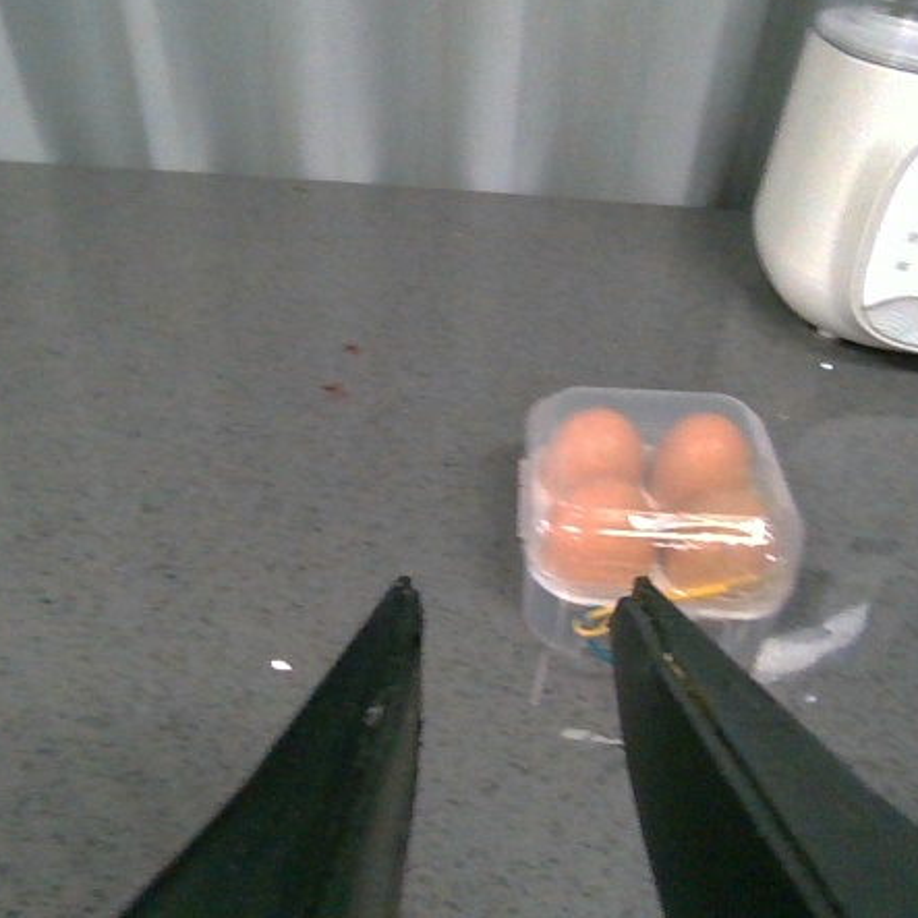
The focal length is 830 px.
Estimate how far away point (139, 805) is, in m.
0.26
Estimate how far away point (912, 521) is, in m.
0.39
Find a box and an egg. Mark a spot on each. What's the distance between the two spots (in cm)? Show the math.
Box: at (655, 483), depth ≈ 32.6 cm
Egg: at (701, 456), depth ≈ 33.3 cm
Gap in the image plane ≈ 2.3 cm
Depth gap = 33.3 - 32.6 = 0.7 cm
Distance = sqrt(gap in the image plane^2 + depth gap^2) = sqrt(2.3^2 + 0.7^2) = 2.4 cm
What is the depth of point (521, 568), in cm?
35.7
